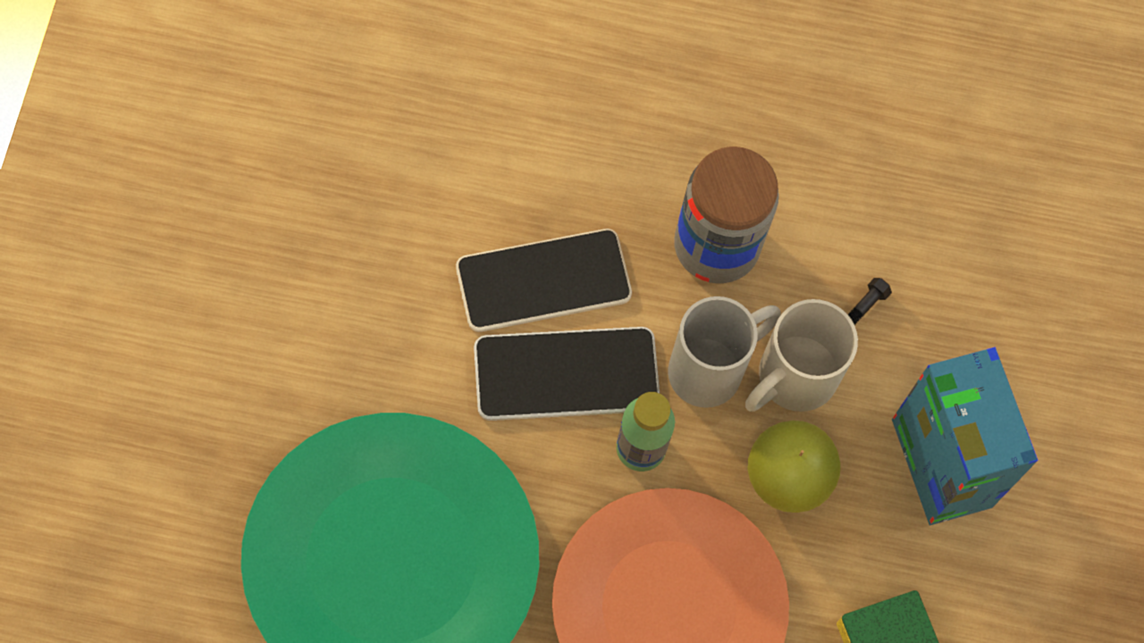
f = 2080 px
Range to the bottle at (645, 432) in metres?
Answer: 1.74
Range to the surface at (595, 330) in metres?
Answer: 1.86
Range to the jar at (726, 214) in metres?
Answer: 1.76
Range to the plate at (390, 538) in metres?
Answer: 1.79
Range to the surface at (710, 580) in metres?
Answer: 1.79
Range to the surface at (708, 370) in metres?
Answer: 1.75
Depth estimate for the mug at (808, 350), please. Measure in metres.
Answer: 1.87
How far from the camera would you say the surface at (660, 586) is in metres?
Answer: 1.79
